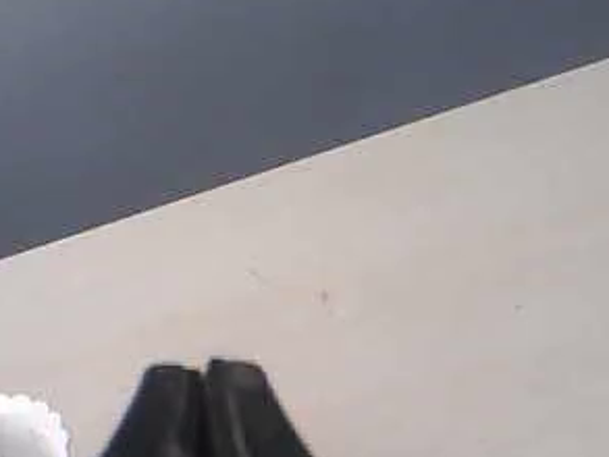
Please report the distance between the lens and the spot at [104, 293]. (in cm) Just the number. 63
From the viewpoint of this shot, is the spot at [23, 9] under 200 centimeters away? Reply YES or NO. YES.
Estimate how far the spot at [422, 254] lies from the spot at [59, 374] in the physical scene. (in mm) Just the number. 213
